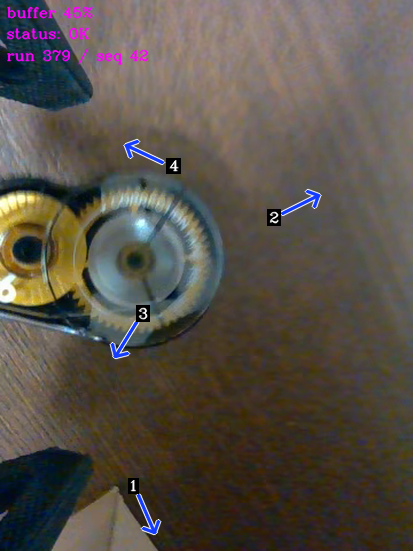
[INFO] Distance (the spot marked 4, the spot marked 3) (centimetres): 6.3
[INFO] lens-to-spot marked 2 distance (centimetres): 12.0
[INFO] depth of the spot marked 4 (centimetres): 11.1
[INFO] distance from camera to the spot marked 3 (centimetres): 11.2
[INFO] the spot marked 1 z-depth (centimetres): 11.5
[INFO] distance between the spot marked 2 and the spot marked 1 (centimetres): 11.9
